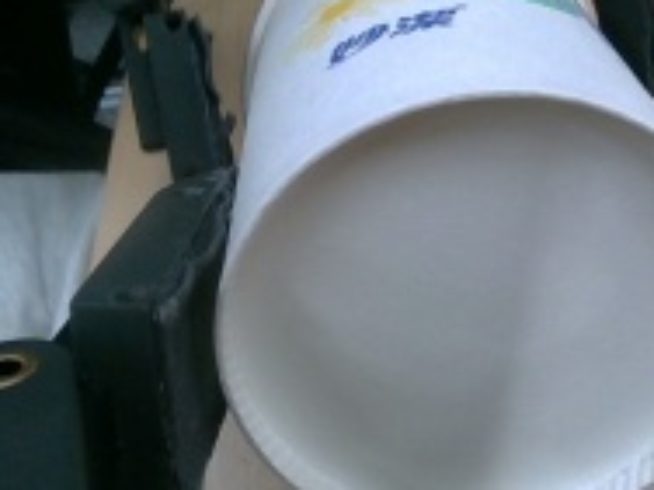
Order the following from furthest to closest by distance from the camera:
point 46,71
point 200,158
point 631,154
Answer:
point 46,71 > point 200,158 > point 631,154

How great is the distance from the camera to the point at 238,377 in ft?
0.263

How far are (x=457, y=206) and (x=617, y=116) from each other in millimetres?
17

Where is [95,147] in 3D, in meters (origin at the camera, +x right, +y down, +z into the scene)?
(-0.108, -0.047, 0.364)

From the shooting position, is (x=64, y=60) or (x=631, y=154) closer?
(x=631, y=154)

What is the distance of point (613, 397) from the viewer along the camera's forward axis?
80 mm

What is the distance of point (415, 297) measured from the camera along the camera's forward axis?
0.076 metres

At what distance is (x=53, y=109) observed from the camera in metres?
0.360

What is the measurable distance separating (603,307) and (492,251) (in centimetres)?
1.3

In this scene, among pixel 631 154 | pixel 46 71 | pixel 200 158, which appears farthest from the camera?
pixel 46 71

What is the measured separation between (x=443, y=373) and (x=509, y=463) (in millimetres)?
14

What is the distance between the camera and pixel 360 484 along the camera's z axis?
8.5 centimetres

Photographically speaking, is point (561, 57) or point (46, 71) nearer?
point (561, 57)

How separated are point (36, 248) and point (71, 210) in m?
0.028

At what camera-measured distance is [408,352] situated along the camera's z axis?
0.257ft

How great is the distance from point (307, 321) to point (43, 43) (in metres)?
0.322

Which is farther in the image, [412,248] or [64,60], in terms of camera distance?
[64,60]

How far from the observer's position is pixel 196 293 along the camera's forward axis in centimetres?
7.8

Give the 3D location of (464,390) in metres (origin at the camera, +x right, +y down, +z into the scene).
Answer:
(0.015, 0.015, 0.080)

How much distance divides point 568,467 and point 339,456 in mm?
25

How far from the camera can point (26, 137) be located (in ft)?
1.159

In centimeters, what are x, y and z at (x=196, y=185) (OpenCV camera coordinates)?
(-1.6, -0.7, 9.5)

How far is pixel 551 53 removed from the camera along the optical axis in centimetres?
7.2
